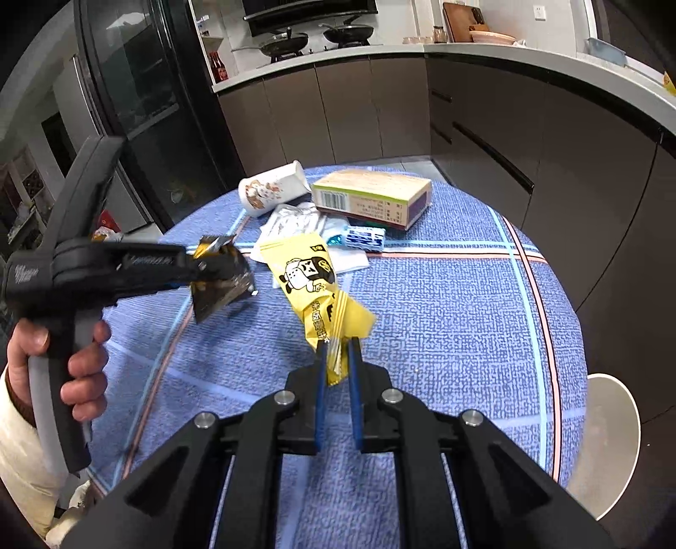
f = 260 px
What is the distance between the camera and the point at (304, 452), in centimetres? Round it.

7 centimetres

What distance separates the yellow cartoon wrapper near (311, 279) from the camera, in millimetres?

145 millimetres

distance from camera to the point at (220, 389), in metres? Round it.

0.18 metres

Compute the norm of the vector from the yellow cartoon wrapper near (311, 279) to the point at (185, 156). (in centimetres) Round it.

172 centimetres

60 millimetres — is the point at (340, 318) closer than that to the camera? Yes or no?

No

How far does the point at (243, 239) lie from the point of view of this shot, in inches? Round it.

12 inches

